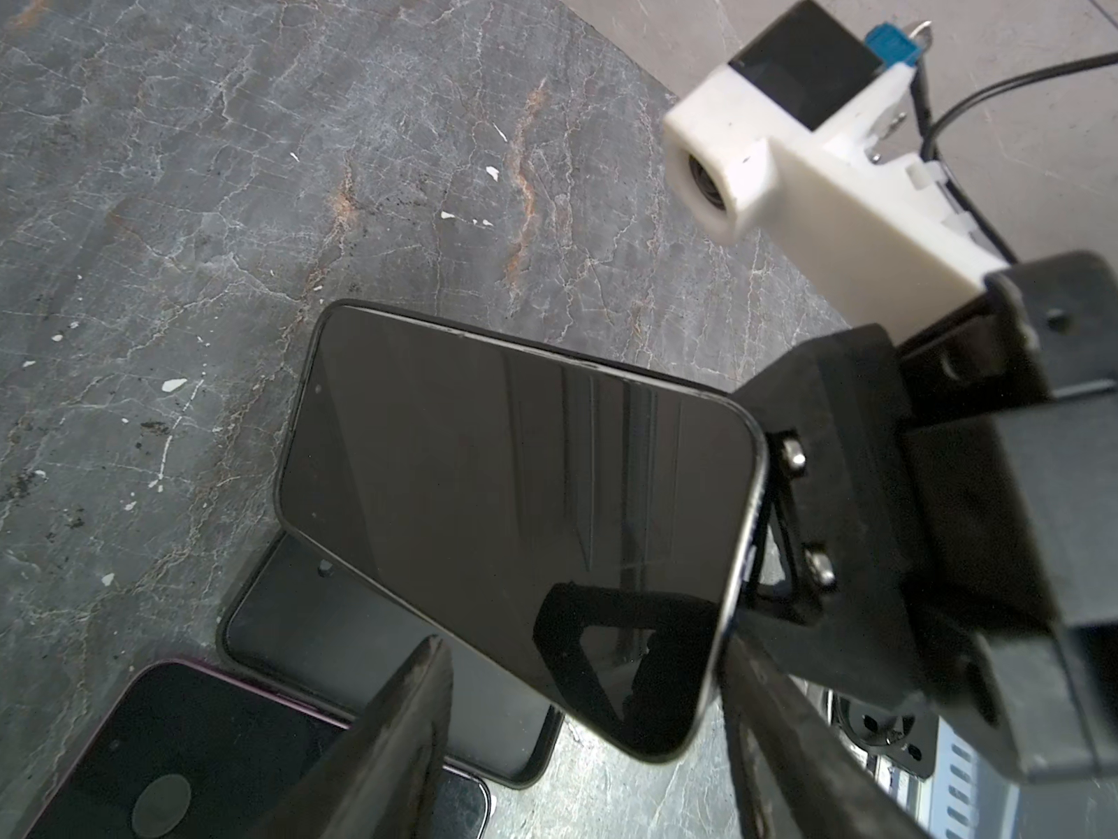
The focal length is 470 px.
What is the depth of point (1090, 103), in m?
0.34
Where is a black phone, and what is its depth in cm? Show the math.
Pixel: (498, 493)
Endpoints: (476, 651), (560, 350)
Size in the image = sqrt((560 - 476)**2 + (651 - 350)**2) = 313 px
Real size ~ 7.2 cm
Distance from the camera = focal length * real size / size in the image = 470 * 7.2 / 313 = 10.8 cm
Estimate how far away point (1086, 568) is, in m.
0.06
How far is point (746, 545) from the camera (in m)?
0.09
